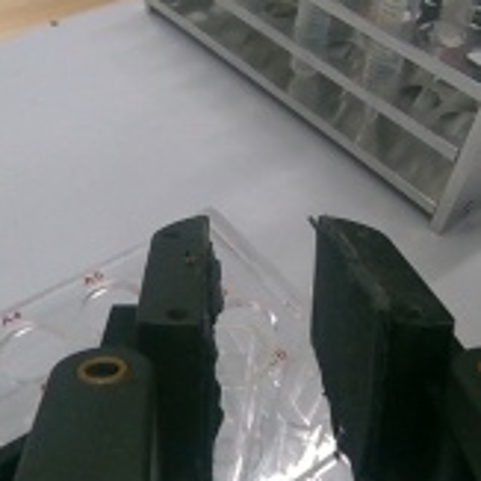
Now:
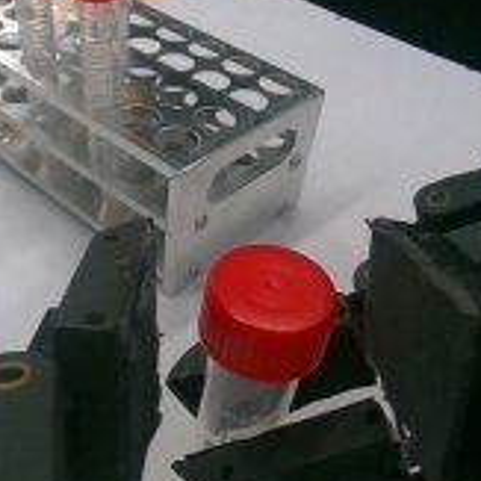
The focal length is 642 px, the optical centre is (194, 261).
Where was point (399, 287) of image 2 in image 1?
on the gripper
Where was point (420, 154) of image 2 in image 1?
out of view
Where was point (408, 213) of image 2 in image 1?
out of view
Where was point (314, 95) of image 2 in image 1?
out of view
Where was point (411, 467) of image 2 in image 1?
on the gripper
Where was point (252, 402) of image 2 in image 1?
on the gripper
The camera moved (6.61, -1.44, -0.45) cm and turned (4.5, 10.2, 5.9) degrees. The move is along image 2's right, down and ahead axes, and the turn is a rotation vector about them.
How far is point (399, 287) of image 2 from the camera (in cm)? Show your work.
In image 1: it moves with the camera, so can't triangulate
Depth by eye ≈ 9.1 cm
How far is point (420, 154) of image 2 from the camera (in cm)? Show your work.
In image 1: out of view, so can't triangulate
Depth by eye ≈ 40.5 cm
